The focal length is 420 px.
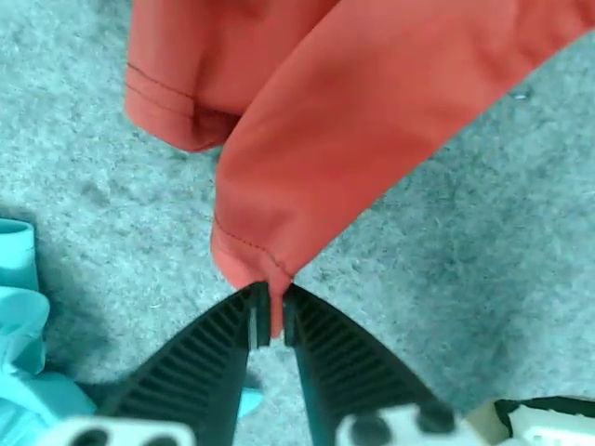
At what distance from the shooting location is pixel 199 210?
0.194m

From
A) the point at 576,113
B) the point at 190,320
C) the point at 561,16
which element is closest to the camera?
the point at 561,16

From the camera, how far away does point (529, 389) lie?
221 millimetres

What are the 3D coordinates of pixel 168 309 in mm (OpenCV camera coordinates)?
(-65, 43, 213)

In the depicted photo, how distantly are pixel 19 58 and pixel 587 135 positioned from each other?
0.782 ft

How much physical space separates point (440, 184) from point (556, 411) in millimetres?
143

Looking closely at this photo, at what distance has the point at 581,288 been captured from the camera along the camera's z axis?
0.657ft

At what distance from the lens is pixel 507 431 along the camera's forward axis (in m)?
0.229

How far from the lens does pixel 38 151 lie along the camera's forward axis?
0.188 meters

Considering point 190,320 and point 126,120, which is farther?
point 190,320

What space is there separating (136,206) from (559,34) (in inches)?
7.32

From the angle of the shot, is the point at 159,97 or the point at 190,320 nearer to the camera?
the point at 159,97

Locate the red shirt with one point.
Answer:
(353,122)

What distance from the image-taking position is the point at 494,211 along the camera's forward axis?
188mm

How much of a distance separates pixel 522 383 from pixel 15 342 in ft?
0.782

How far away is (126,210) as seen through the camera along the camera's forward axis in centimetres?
19.5

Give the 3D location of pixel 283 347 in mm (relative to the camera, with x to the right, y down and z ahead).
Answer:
(-7, 64, 217)

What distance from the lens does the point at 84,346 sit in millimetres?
223
